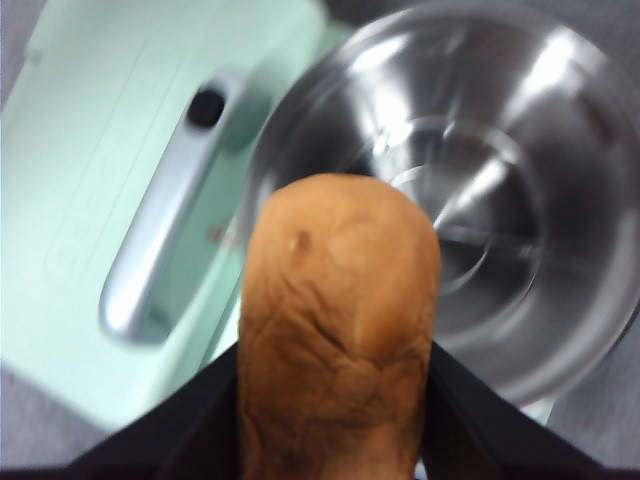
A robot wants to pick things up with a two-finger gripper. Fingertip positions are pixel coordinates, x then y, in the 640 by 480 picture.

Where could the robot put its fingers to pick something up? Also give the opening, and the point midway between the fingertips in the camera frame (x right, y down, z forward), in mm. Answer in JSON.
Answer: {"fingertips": [[141, 185], [245, 221]], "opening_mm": 61, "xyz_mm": [-68, -18, 225]}

